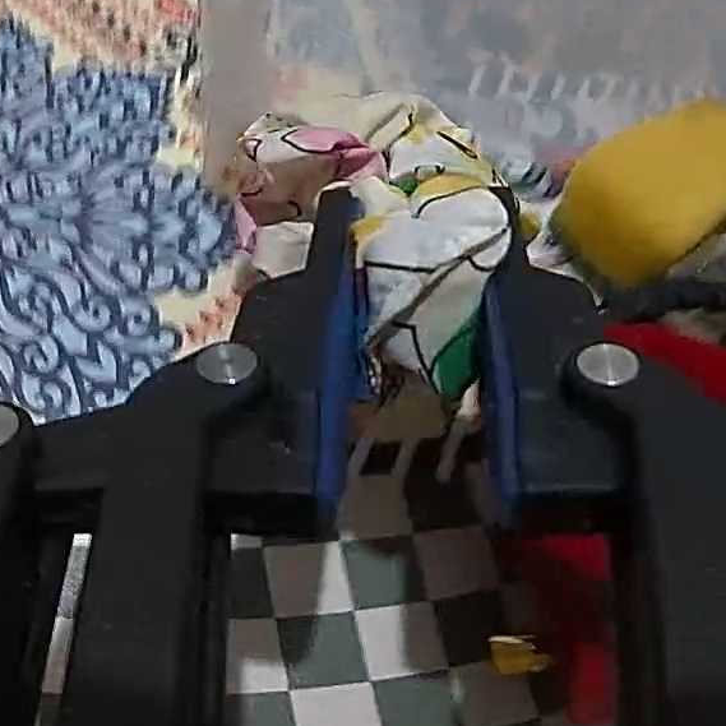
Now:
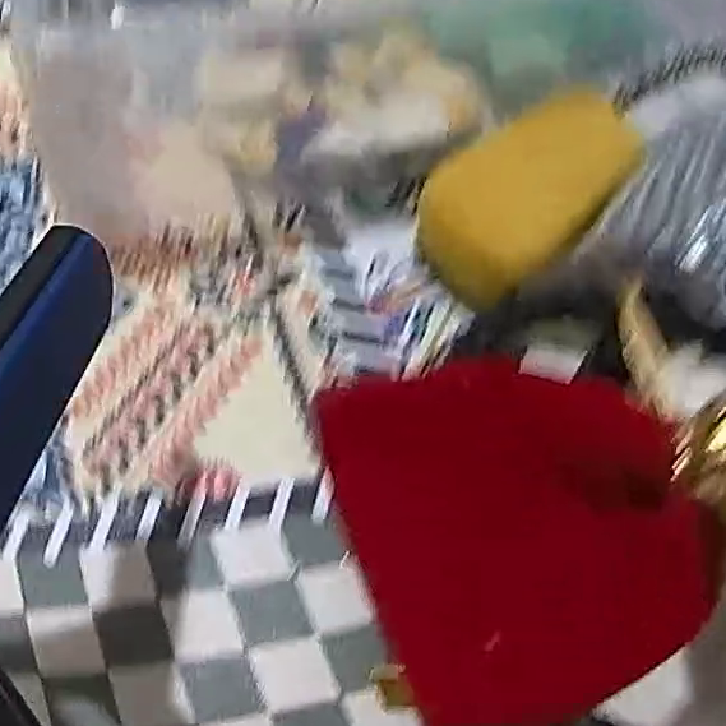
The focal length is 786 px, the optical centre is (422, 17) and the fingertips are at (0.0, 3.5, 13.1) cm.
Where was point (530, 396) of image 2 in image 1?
[700, 357]
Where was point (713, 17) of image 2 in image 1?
out of view
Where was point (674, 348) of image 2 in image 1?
out of view
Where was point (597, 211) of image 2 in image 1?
out of view
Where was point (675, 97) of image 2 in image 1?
out of view
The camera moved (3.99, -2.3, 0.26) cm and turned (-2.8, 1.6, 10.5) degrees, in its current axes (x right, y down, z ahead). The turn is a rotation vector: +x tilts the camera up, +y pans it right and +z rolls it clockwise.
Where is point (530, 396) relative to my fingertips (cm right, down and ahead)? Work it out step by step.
Same point in image 1: (700, 357)
Lens distortion: too large to triangulate
Depth by eye ≈ 13.6 cm
Right of the camera ≈ 2.1 cm
Down from the camera ≈ 7.2 cm
Offset = (right, down, depth) - fingertips = (2.1, 7.2, 13.6) - (0.0, 3.5, 13.1) = (2.1, 3.7, 0.5) cm
Is that point where the fingertips would close? no
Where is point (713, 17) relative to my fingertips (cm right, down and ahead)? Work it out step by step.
Same point in image 1: out of view, so can't triangulate
Depth by eye ≈ 23.0 cm
Right of the camera ≈ 9.0 cm
Down from the camera ≈ 0.0 cm
Offset = (right, down, depth) - fingertips = (9.0, 0.0, 23.0) - (0.0, 3.5, 13.1) = (9.0, -3.5, 9.9) cm
Is that point where the fingertips would close? no
